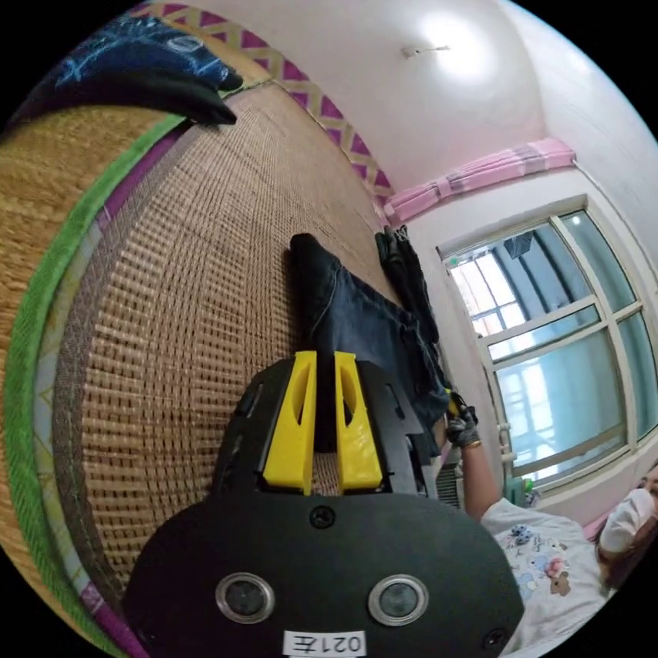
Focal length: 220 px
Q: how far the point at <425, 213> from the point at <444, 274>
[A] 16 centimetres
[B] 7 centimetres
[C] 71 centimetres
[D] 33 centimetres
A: [C]
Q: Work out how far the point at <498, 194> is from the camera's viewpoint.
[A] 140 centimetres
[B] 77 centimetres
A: [A]
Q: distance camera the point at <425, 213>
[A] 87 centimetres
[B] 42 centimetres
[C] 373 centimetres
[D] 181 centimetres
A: [D]
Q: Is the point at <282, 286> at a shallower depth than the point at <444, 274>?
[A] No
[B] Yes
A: [B]
